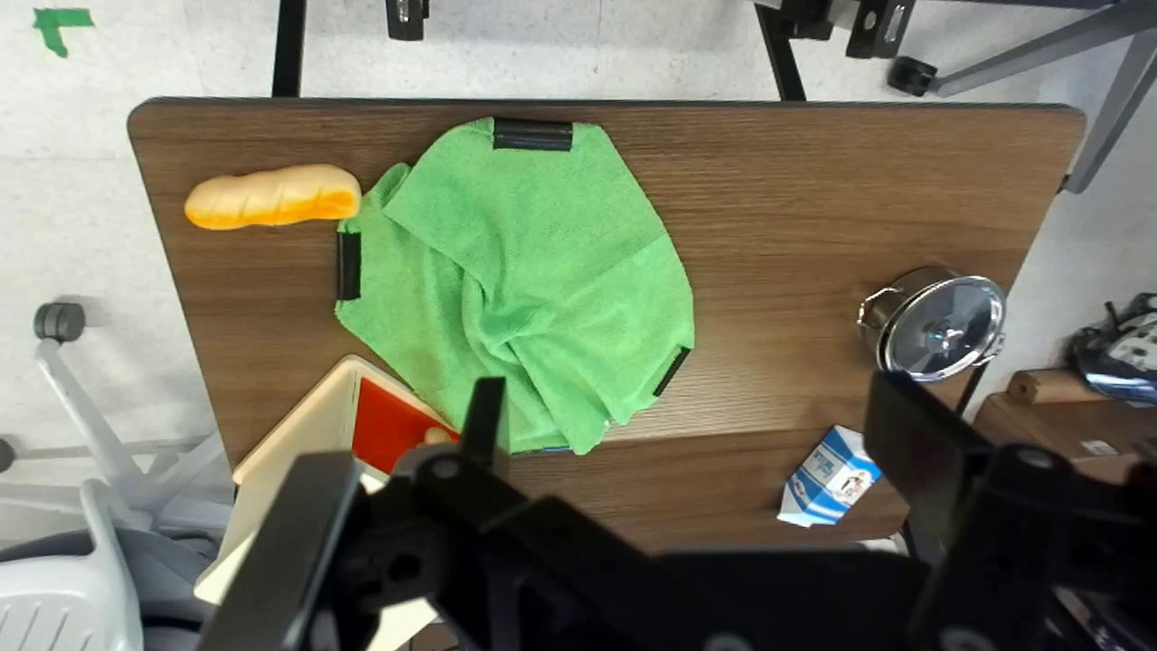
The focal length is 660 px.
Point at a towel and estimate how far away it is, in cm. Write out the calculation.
Position in the image: (524, 287)
Edge pixels: (400, 376), (643, 194)
Apparent size = √((643 - 400)² + (376 - 194)²) = 304 px
True size ≈ 22.3 cm
Depth = focal length · true size / apparent size = 660 · 22.3 / 304 = 48.4 cm
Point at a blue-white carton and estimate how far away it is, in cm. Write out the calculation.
Position in the image: (833, 477)
Edge pixels: (804, 463), (852, 504)
Apparent size = √((852 - 804)² + (504 - 463)²) = 63 px
True size ≈ 5.6 cm
Depth = focal length · true size / apparent size = 660 · 5.6 / 63 = 58.7 cm
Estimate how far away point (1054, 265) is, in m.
1.437
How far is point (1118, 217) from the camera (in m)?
1.394
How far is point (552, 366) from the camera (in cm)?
51.5
